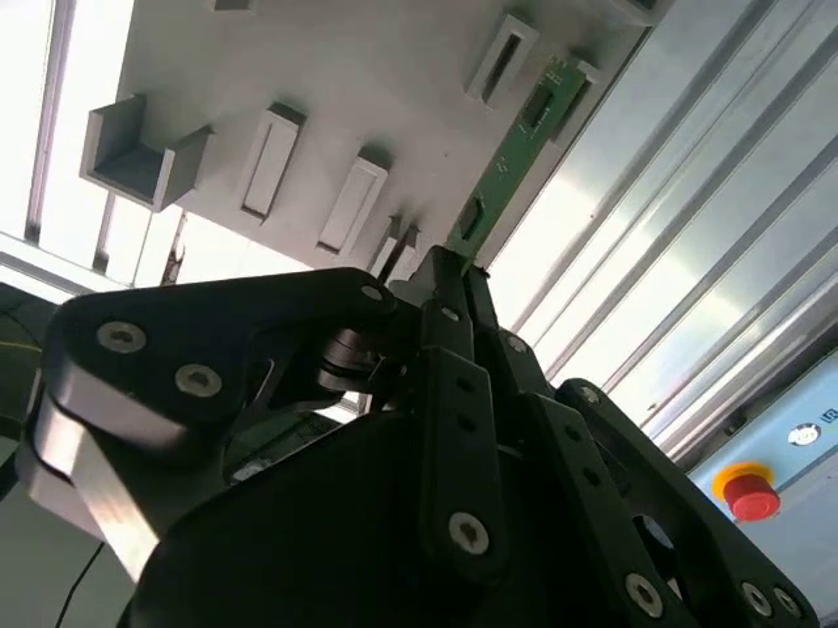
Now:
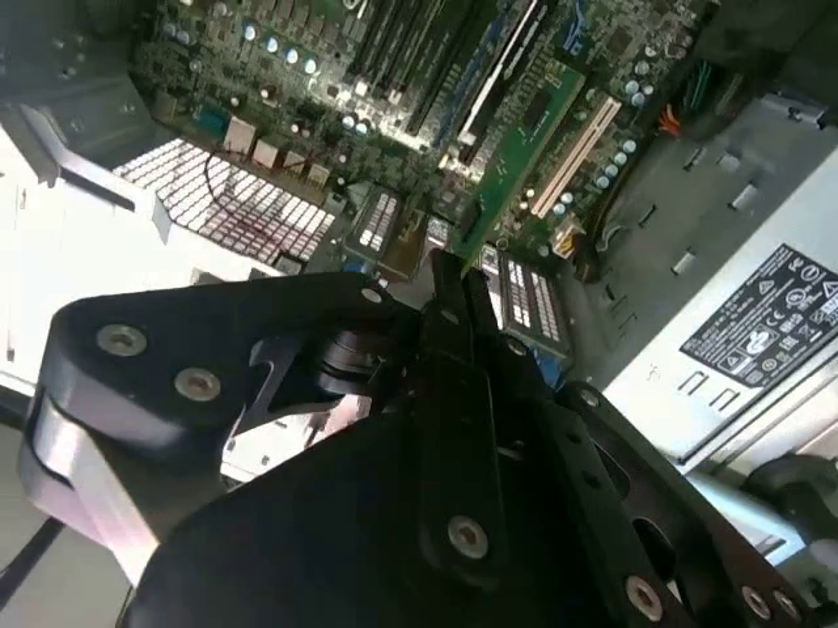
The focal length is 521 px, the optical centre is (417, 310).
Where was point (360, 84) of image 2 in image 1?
out of view
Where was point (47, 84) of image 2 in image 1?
out of view
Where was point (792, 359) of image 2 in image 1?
out of view
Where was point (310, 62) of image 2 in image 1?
out of view
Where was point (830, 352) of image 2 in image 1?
out of view
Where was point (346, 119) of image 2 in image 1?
out of view
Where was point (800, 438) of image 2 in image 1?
out of view
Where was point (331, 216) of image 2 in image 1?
out of view
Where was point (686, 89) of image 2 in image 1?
out of view
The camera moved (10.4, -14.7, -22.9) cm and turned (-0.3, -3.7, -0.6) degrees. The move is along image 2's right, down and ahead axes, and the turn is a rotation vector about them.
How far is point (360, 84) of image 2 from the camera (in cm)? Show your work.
Match in image 1: out of view, so can't triangulate
Estimated depth ≈ 31.8 cm
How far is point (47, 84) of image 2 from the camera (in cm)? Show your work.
Match in image 1: out of view, so can't triangulate
Estimated depth ≈ 24.9 cm
